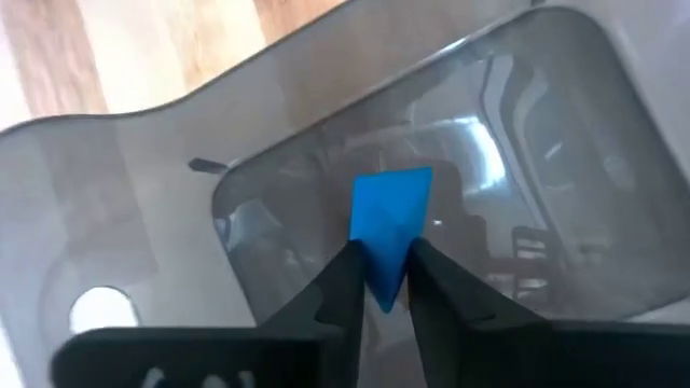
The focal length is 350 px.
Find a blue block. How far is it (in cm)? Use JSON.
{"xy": [390, 220], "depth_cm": 10.0}
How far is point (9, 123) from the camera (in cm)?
18.2
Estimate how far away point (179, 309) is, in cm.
16.2
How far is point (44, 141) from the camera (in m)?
0.178
